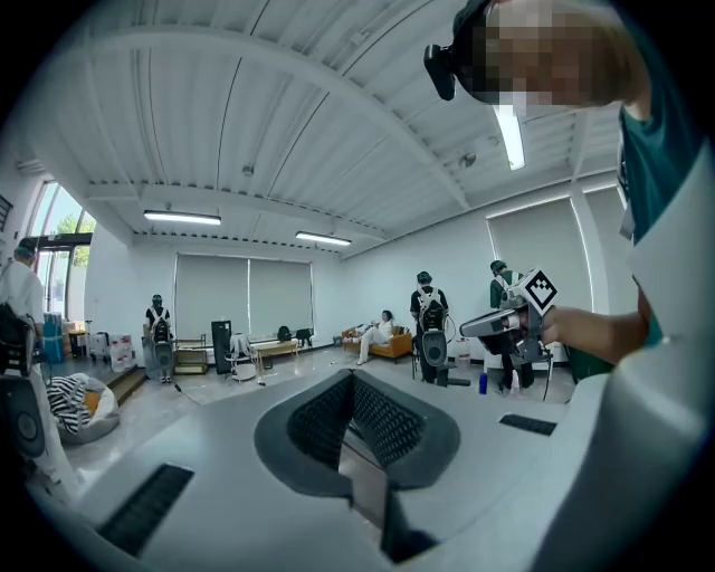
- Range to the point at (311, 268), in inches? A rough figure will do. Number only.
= 202
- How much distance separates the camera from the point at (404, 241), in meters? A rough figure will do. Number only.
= 3.87
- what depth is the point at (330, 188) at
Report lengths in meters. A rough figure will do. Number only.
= 2.29
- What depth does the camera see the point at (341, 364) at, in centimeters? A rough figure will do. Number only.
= 342
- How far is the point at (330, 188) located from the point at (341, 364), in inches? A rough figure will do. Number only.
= 132
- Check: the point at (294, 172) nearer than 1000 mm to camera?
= no
